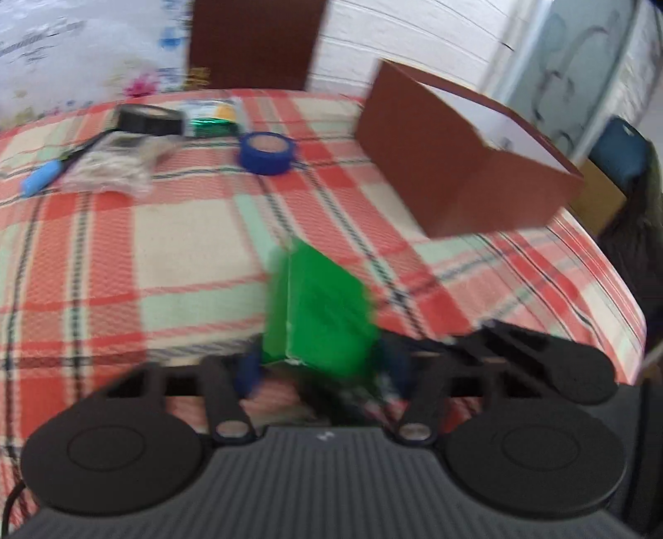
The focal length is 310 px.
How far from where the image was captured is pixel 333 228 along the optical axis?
23.4 cm

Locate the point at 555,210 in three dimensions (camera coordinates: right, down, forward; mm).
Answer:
(322, -78, 335)

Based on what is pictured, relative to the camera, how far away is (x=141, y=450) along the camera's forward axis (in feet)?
0.154

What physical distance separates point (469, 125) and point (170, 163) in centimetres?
25.1

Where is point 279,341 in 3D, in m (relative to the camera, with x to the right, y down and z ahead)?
(-0.016, 0.027, 0.111)

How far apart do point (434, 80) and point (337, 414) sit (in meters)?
0.384

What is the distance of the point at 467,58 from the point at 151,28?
645mm

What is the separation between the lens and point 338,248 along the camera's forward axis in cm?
22.1

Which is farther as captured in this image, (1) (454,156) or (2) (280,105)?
(2) (280,105)

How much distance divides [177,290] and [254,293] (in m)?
0.046

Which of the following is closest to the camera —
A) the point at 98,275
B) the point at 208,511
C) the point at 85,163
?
the point at 208,511

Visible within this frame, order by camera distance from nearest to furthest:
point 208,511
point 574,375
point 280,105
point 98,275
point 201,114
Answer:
point 208,511 < point 574,375 < point 98,275 < point 201,114 < point 280,105

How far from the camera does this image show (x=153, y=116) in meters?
0.232

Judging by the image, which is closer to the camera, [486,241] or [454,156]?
[454,156]

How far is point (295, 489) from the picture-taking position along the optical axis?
4.4cm

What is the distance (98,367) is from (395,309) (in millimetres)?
178

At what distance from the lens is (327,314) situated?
0.129 m

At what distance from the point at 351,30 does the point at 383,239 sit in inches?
16.66

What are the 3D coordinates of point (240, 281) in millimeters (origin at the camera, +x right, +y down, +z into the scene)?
(-49, 9, 179)

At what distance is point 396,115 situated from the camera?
272 mm

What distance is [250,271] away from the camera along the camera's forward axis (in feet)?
0.612

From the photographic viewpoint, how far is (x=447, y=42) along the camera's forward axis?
48.8cm

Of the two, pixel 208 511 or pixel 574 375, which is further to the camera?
pixel 574 375
